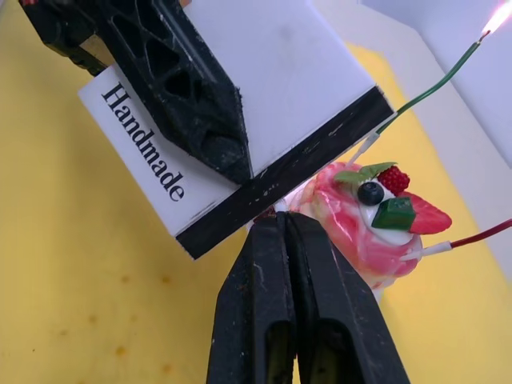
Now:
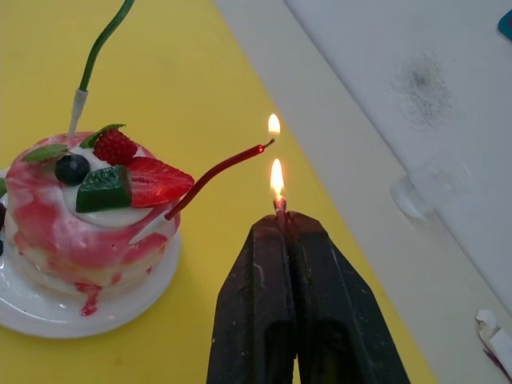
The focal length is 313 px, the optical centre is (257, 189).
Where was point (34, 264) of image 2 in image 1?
hidden
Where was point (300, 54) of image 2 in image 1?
[451, 100]
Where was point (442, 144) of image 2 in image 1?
out of view
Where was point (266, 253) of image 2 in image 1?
on the gripper
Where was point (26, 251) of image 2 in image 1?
hidden
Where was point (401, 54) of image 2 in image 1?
out of view
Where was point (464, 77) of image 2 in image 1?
out of view
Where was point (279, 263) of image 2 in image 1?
on the gripper
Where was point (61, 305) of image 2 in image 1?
hidden
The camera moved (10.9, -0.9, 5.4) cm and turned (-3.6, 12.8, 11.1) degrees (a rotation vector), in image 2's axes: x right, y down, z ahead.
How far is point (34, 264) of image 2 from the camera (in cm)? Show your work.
In image 1: hidden, so can't triangulate
Depth by eye ≈ 15.4 cm
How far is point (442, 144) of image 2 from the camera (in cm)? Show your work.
In image 1: out of view, so can't triangulate
Depth by eye ≈ 50.4 cm
